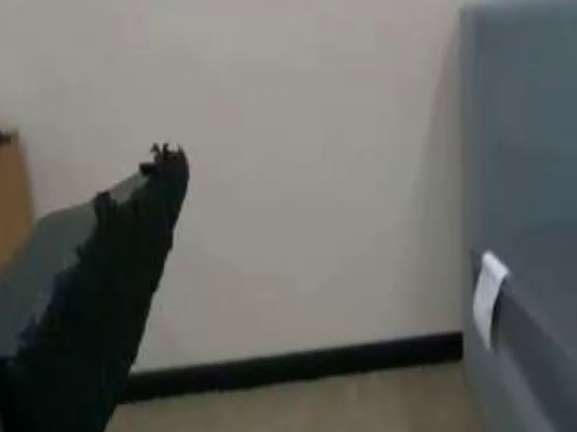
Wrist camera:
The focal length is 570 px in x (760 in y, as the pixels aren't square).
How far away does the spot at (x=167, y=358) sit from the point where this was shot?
1.211 meters.

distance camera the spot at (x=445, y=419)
1.054 meters.

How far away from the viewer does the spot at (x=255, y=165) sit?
1.129 meters.

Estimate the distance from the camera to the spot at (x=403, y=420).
1.064 meters.

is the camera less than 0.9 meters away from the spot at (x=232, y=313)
No.

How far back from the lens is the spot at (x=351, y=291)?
1.175 meters.

